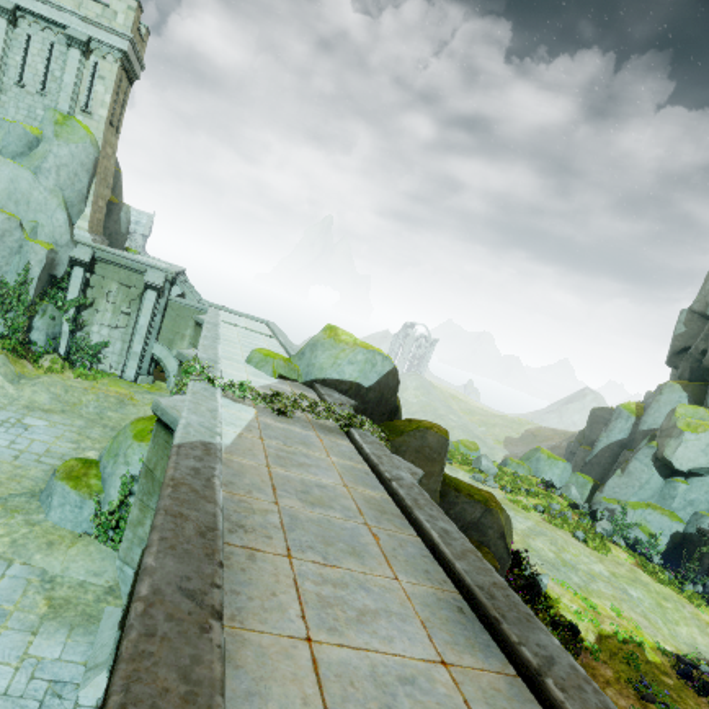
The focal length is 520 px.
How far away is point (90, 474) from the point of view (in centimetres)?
1250

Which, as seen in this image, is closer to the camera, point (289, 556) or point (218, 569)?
point (218, 569)

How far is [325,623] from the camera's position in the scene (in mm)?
4448

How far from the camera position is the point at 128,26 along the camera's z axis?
80.8ft

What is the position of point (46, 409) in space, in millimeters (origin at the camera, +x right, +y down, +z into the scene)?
(-11994, 2178, 19294)

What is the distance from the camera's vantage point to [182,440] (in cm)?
698

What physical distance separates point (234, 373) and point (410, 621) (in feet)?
32.8

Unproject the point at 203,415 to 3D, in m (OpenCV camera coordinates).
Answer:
(-2.53, 1.05, 8.43)

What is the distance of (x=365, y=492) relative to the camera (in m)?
8.25

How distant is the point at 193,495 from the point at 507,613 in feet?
11.7

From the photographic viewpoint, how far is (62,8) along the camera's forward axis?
937 inches

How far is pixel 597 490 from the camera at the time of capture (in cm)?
3619

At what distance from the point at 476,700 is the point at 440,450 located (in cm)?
1110

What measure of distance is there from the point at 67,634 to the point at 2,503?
4.71 metres

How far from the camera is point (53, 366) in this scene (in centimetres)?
2360

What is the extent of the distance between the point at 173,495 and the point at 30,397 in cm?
1787

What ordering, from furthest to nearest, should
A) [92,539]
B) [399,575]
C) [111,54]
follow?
1. [111,54]
2. [92,539]
3. [399,575]

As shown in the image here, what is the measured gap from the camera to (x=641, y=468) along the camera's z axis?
34.3 m

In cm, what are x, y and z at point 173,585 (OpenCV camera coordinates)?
(-142, 182, 382)

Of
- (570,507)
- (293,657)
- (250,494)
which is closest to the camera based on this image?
(293,657)

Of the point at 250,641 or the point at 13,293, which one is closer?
the point at 250,641

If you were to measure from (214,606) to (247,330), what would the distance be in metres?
21.9
